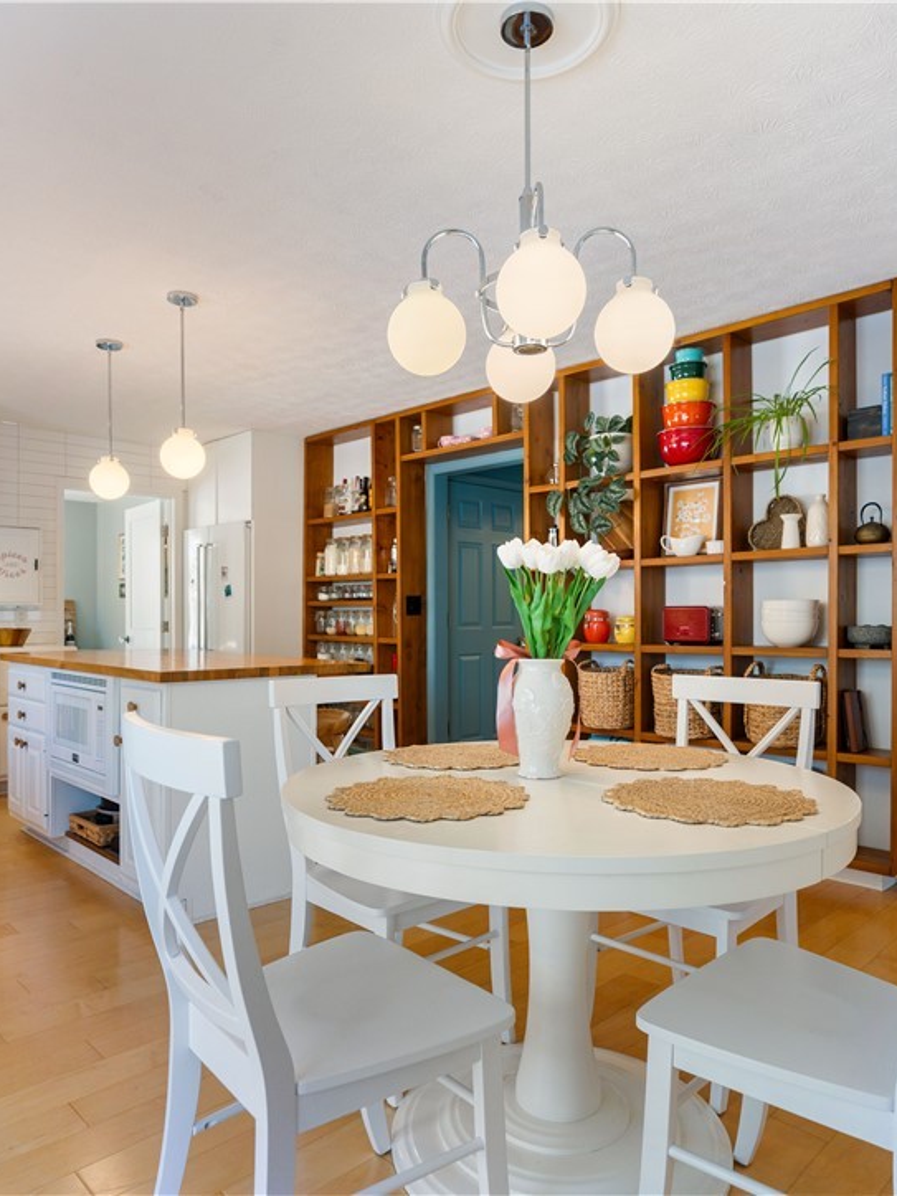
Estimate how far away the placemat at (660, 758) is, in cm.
205.1
